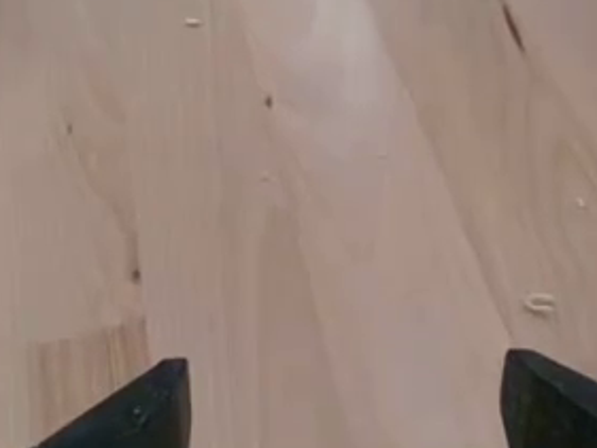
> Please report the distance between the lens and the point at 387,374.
17.6 centimetres, roughly.
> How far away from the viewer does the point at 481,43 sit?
Depth: 24.3 centimetres.
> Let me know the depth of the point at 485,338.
Approximately 17.9 centimetres.
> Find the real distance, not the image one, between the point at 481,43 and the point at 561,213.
Approximately 7.4 centimetres.
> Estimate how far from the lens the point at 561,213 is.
Looks like 19.9 centimetres.
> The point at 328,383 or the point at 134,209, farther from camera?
The point at 134,209 lies farther out.
